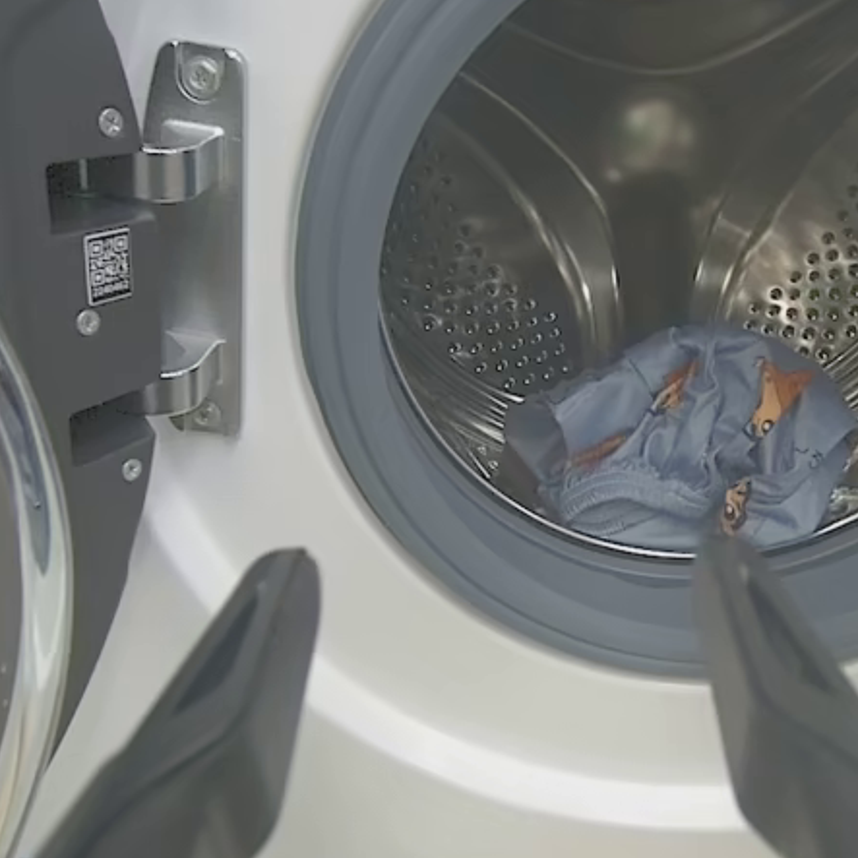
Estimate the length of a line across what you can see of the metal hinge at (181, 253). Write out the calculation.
Actual size ≈ 12.2 cm
Opposite edges: (179, 426), (184, 43)
Size in the image = √((184 - 179)² + (426 - 43)²) = 383 px
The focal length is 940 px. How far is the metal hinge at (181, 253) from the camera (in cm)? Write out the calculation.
Distance = focal length × actual size / size in the image = 940 × 12.2 / 383 = 29.9 cm
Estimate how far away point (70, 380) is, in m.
0.260
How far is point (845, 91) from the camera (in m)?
0.597
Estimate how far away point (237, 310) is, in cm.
32.2
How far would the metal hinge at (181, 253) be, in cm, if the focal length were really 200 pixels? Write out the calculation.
Distance = focal length × actual size / size in the image = 200 × 12.2 / 383 = 6.4 cm
